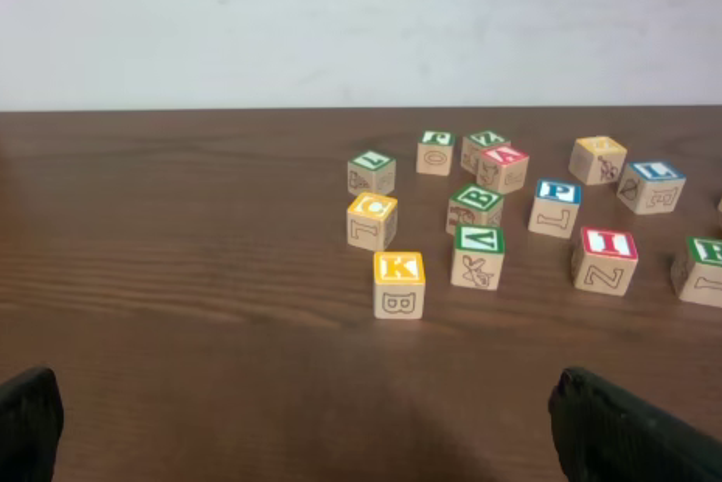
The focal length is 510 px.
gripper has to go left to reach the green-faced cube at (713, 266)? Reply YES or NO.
NO
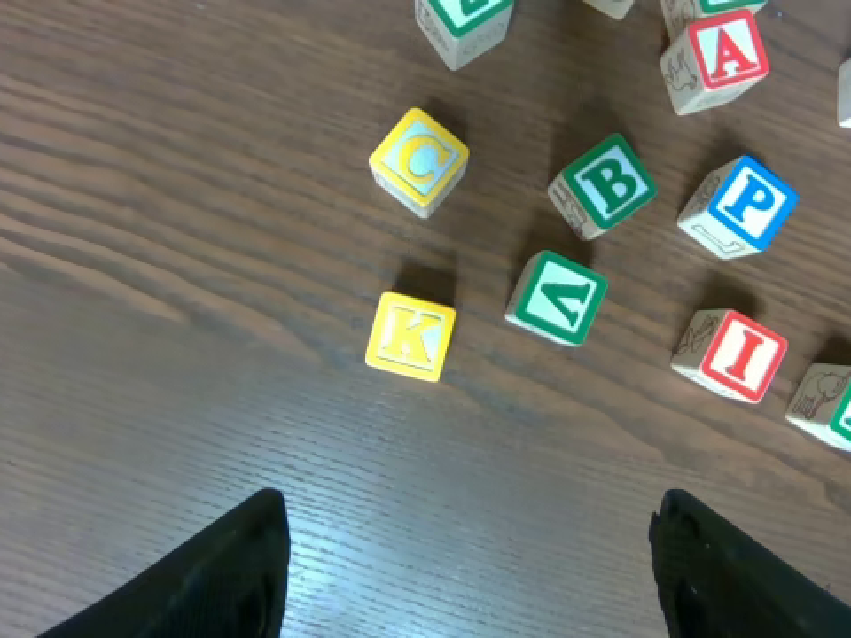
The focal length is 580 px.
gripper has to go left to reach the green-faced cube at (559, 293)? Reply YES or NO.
NO
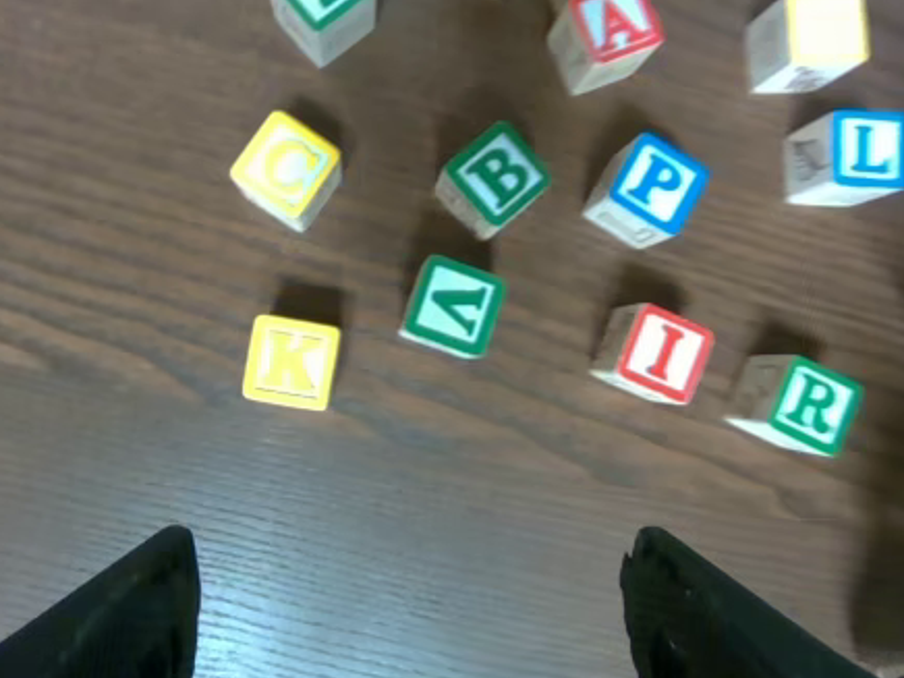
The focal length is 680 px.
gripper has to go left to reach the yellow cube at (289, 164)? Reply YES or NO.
YES
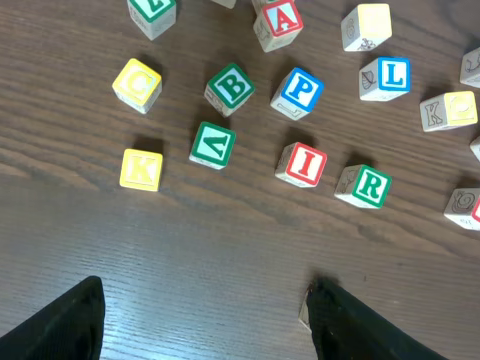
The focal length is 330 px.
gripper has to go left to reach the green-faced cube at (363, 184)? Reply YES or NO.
NO
